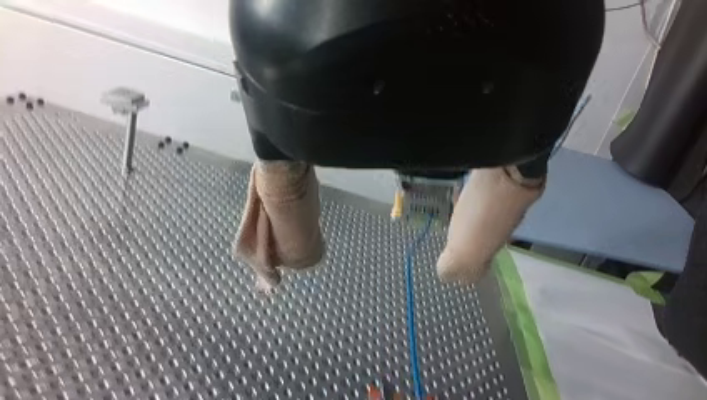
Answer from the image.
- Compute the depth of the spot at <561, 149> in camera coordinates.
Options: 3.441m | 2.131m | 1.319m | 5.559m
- 1.319m
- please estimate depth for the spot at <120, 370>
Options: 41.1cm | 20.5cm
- 41.1cm
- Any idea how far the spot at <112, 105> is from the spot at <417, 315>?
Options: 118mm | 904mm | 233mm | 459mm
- 459mm
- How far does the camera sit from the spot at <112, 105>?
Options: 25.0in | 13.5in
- 25.0in
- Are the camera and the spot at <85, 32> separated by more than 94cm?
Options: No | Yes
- Yes
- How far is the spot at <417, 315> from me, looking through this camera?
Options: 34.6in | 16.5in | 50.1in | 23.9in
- 23.9in
